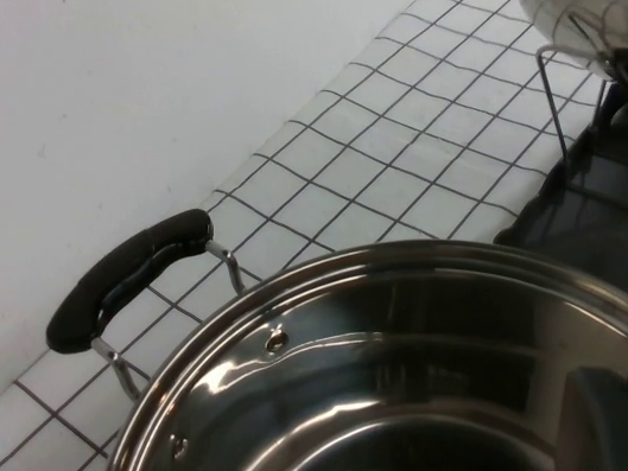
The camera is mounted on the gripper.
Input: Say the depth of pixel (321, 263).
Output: Roughly 33.6 cm.
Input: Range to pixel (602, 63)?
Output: Roughly 40.1 cm.
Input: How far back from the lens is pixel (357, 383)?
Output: Roughly 35.5 cm.
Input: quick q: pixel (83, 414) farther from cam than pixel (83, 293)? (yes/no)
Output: Yes.
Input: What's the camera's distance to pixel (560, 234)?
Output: Roughly 47.0 cm.
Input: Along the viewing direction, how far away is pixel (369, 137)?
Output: Roughly 60.6 cm.
